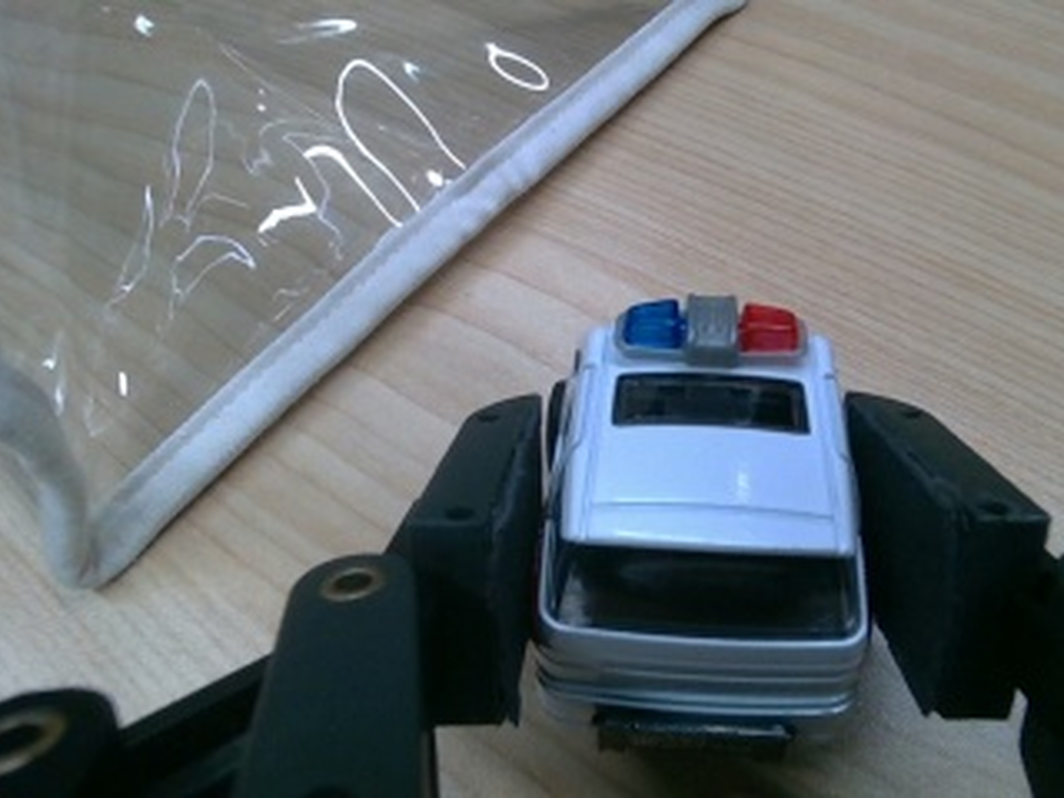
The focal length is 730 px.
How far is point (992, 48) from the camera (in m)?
0.19
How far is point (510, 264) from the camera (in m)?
0.15
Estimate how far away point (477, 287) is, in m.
0.15
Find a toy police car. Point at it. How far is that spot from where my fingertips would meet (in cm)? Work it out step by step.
Where the fingertips would meet: at (687, 440), depth ≈ 11.2 cm
Toy police car: at (703, 573), depth ≈ 7.4 cm
Ahead = object depth - fingertip depth = 7.4 - 11.2 = -3.8 cm
Right of the fingertips ≈ -0.1 cm
Down from the fingertips ≈ 1.1 cm
Distance = √(ahead² + right² + down²) = √((-3.8)² + (-0.1)² + 1.1²) = 4.0 cm
